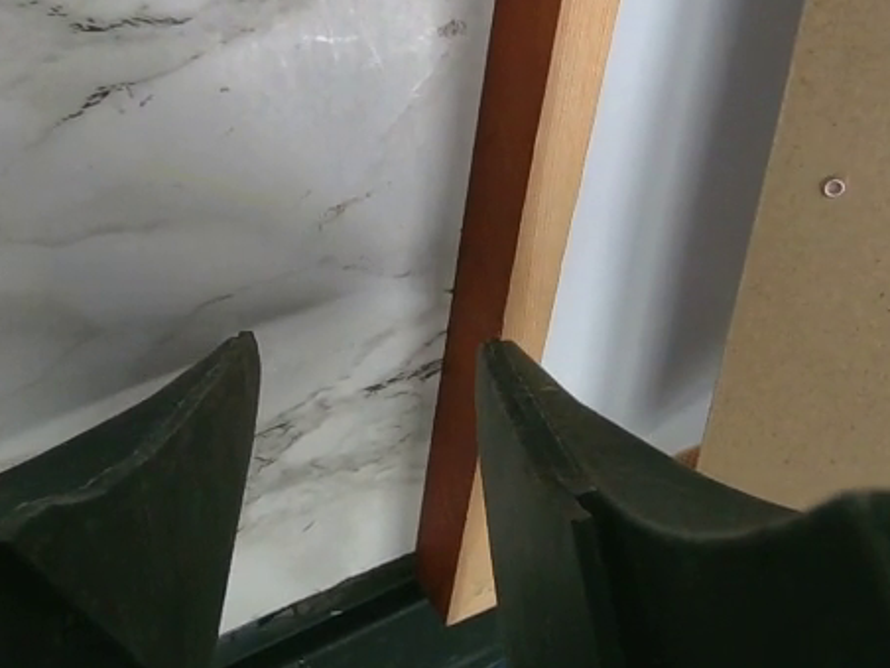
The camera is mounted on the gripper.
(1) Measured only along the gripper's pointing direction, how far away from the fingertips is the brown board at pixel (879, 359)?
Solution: 17 mm
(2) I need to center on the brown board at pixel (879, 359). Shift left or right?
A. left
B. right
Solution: B
